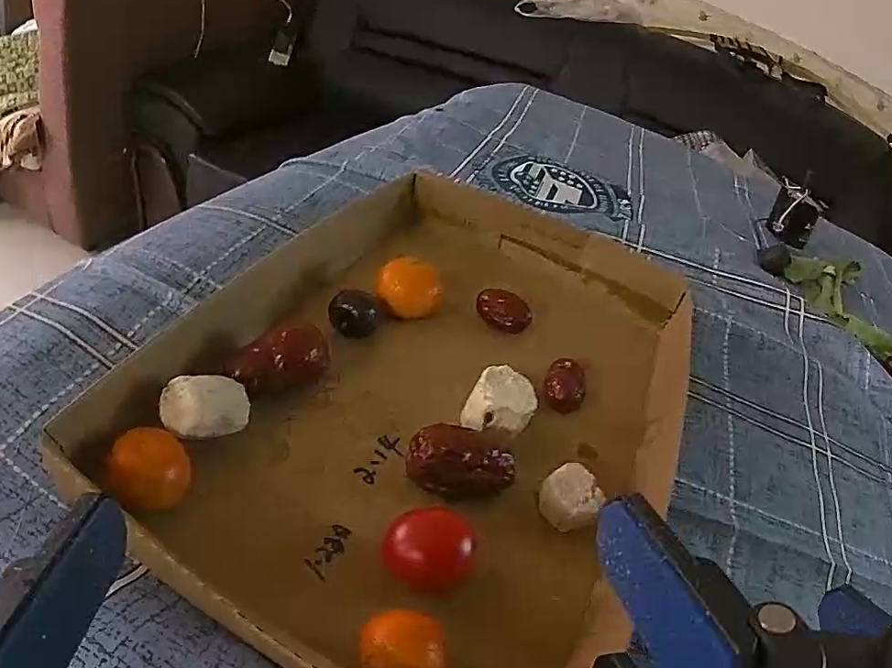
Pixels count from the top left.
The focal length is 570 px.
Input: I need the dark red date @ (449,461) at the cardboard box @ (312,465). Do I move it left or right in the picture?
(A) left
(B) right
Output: (A)
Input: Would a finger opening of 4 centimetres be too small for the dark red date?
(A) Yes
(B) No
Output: (B)
